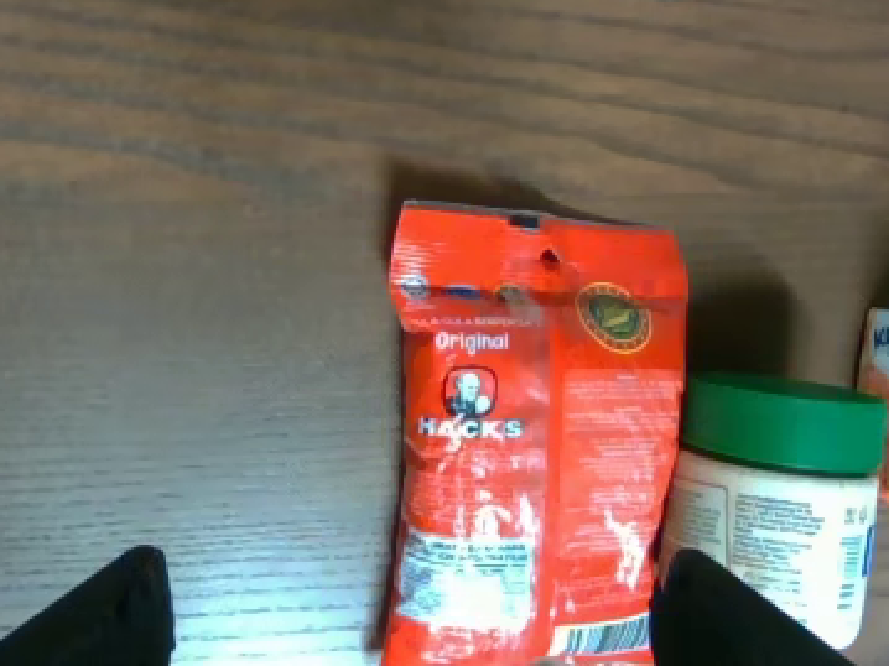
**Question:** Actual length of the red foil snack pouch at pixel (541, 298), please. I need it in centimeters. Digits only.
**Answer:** 15.2

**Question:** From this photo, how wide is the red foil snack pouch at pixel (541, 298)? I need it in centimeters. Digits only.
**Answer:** 9.1

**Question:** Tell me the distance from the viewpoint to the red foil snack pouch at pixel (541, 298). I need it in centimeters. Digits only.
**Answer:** 26.4

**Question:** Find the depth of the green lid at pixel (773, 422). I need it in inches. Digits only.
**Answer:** 10.0

